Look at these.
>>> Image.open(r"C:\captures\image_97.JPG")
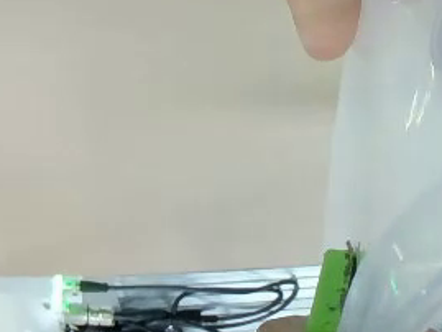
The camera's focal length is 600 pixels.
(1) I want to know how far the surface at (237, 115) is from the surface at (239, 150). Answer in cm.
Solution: 3.2
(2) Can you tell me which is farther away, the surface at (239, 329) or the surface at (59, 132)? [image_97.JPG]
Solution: surface at (239, 329)
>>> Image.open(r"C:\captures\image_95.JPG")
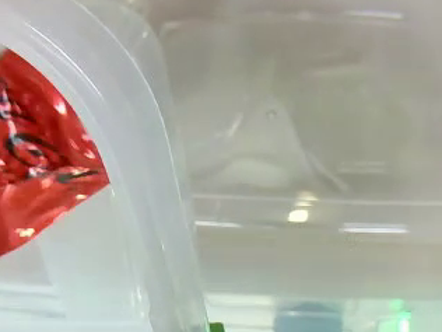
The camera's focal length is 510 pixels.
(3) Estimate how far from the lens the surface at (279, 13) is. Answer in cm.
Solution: 26.8
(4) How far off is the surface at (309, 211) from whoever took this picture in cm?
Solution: 32.4
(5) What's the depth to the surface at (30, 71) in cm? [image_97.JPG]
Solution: 32.5
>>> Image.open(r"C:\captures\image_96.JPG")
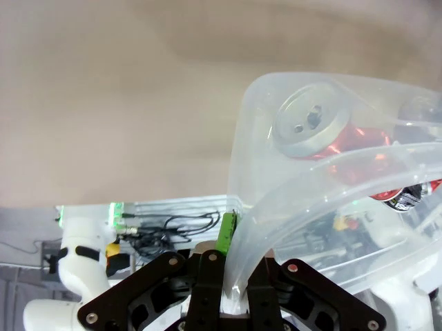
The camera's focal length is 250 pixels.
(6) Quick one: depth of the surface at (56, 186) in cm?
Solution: 36.8
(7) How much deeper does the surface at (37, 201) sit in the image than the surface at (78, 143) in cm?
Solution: 6.8
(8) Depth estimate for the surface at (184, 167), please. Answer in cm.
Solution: 39.1
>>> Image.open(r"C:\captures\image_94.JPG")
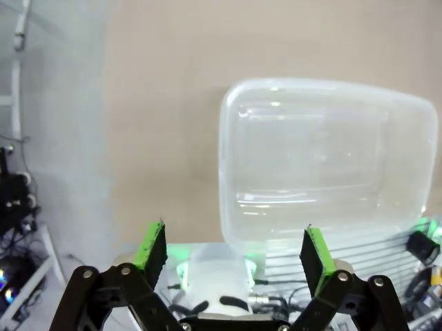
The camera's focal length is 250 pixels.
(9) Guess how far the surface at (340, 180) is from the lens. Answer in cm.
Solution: 39.7
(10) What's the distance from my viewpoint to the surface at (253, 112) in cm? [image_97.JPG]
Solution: 36.0
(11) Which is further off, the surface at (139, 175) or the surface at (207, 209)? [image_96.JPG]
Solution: surface at (207, 209)
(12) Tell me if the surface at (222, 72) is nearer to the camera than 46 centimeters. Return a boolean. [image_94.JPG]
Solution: True
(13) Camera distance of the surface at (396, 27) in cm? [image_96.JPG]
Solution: 25.4
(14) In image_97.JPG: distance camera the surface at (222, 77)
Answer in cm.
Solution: 33.8
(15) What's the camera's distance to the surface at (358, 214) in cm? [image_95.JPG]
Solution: 32.1
